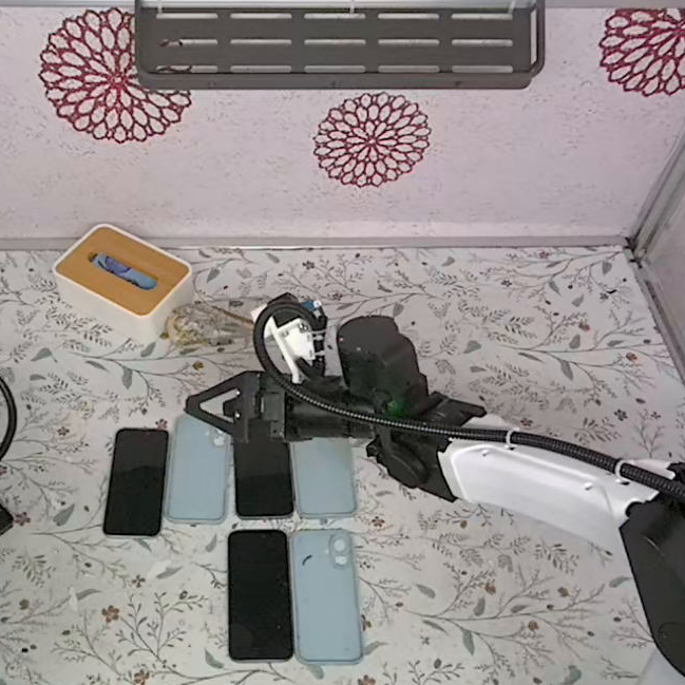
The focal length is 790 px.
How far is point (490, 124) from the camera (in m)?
1.127
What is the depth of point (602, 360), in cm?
110.3
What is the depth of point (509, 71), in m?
0.959
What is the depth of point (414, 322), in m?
1.142
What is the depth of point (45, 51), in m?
1.024
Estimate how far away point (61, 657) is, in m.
0.845
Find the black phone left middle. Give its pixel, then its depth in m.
(137, 489), 0.963 m
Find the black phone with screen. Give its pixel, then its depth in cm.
(262, 619), 86.1 cm
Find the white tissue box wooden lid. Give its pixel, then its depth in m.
(110, 278), 1.127 m
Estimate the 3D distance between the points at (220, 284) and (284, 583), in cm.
47.2
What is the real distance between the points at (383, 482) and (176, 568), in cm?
27.5
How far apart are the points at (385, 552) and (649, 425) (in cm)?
40.9
